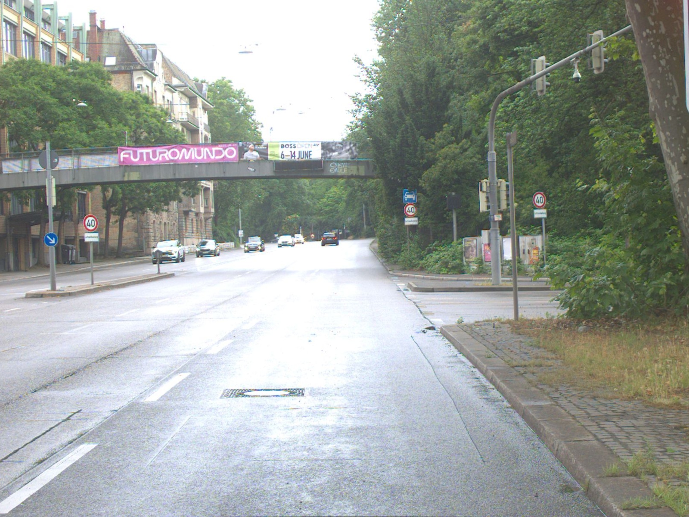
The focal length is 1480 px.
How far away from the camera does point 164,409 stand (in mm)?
13483

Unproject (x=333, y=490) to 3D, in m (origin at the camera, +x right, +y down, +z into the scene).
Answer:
(-0.07, 1.40, 8.96)

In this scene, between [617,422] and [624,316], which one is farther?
[624,316]

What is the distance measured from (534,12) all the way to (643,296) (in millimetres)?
39635

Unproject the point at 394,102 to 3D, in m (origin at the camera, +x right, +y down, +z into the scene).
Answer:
(2.17, -6.78, 64.50)

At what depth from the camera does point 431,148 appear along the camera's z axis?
62571mm

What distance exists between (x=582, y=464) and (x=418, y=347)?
36.7ft

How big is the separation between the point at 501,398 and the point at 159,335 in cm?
1139

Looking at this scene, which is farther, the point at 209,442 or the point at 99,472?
the point at 209,442

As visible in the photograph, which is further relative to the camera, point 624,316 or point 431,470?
point 624,316

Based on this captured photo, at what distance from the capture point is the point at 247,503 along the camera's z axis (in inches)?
335

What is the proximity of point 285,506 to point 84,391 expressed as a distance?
276 inches

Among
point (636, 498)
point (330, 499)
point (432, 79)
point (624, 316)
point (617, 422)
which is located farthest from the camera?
point (432, 79)

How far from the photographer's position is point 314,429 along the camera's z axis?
11.9 m

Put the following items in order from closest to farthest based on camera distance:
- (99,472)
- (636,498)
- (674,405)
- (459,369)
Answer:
(636,498)
(99,472)
(674,405)
(459,369)

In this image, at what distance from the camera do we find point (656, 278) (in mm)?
23365

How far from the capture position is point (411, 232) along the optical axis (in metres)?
70.8

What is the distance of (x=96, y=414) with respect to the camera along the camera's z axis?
43.5 feet

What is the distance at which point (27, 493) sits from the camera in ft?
29.0

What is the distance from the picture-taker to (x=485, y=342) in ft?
65.3

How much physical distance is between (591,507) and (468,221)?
5190 centimetres

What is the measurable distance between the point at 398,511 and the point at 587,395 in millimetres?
4813

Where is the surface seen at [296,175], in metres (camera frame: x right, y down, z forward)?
(-2.45, -4.27, 76.25)
